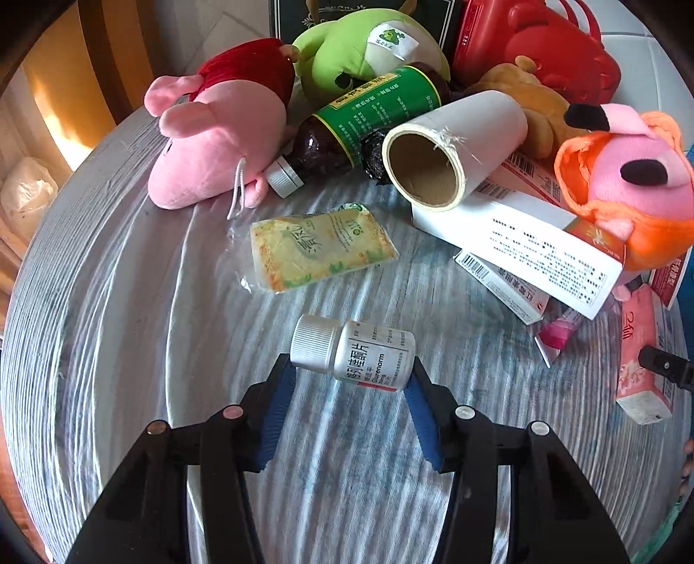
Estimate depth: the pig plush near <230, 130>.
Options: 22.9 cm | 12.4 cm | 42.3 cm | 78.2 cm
12.4 cm
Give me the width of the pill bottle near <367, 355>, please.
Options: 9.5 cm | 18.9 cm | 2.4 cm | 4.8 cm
2.4 cm
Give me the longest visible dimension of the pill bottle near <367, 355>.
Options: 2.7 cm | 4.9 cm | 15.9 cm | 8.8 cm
4.9 cm
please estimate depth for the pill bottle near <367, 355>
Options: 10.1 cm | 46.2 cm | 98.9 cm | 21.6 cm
10.1 cm
